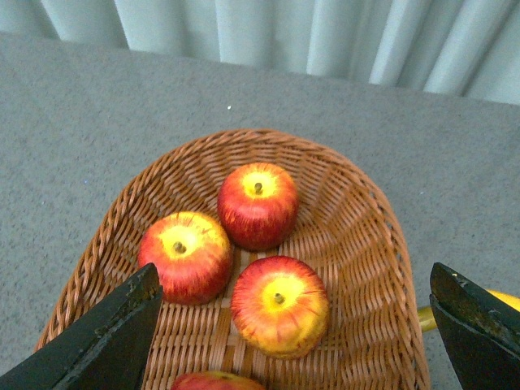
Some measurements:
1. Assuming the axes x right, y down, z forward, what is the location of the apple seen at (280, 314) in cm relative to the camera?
(1.3, 7.3, 20.6)
